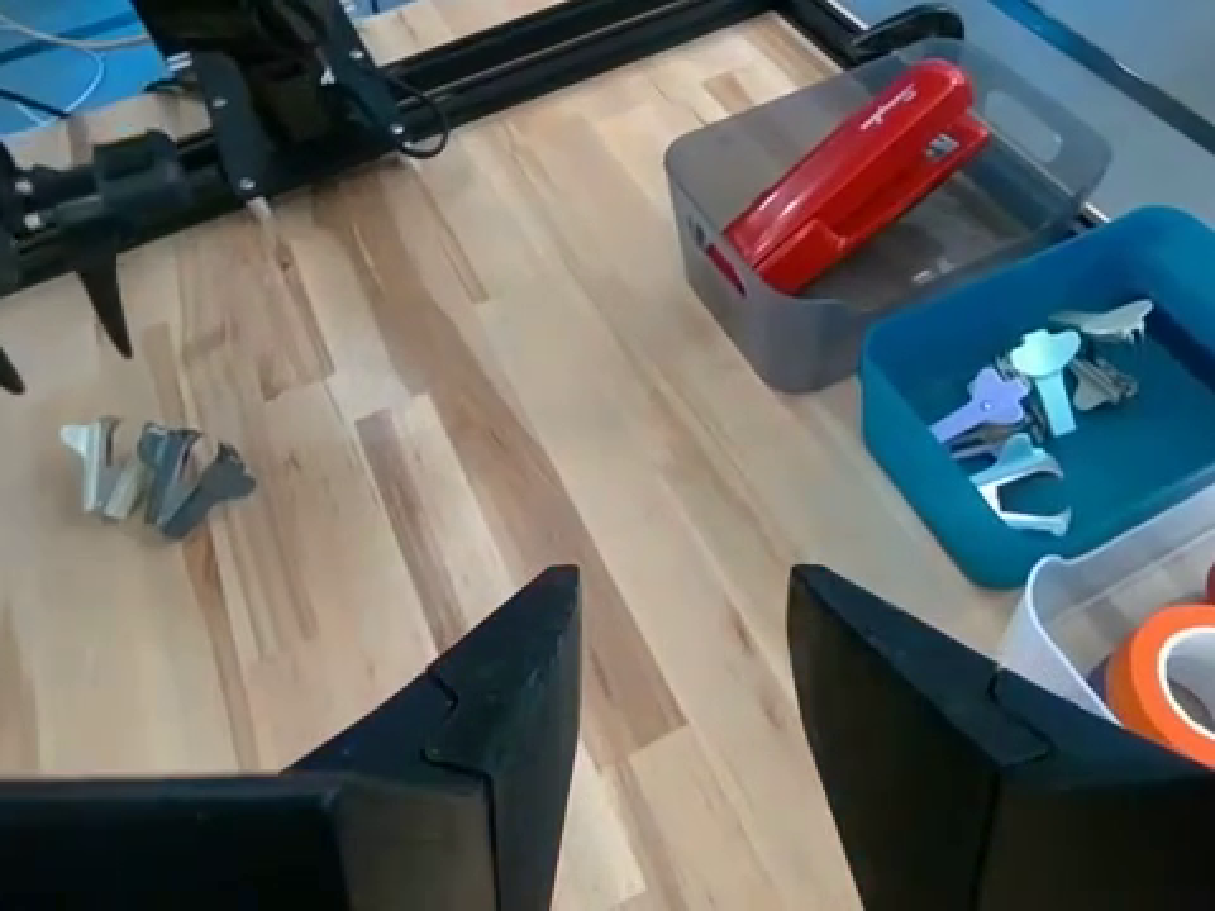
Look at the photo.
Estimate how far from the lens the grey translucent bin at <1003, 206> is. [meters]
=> Depth: 0.474 m.
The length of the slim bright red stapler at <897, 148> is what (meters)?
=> Roughly 0.150 m.
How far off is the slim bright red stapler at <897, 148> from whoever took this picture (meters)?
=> Approximately 0.426 m.
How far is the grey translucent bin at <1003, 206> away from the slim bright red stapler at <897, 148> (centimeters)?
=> About 9.3 cm, straight-line.
